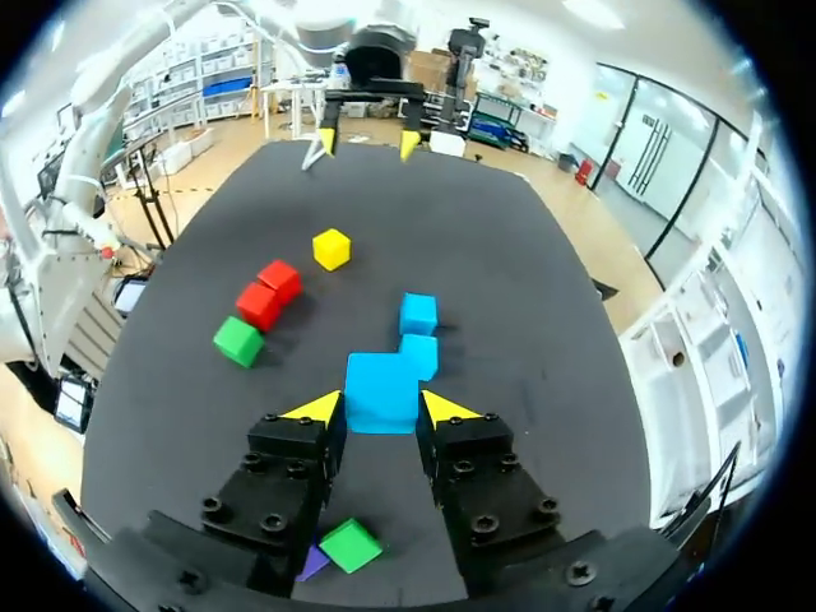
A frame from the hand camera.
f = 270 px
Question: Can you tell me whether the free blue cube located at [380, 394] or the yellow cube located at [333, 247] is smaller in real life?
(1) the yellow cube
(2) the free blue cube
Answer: 2

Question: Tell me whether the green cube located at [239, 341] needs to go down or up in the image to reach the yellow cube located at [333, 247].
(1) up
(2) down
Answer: 1

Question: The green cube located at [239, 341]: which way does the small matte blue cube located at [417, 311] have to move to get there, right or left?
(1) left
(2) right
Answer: 1

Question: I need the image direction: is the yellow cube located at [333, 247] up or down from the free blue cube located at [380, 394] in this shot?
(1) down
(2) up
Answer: 2

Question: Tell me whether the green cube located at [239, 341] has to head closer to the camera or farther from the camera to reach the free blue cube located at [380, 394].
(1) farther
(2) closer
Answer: 2

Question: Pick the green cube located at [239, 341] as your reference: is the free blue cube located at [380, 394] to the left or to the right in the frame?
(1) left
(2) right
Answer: 2

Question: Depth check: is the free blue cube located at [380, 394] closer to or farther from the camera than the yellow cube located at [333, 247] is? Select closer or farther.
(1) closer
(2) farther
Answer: 1

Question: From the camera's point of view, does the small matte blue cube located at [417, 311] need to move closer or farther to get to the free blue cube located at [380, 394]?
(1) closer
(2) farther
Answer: 1

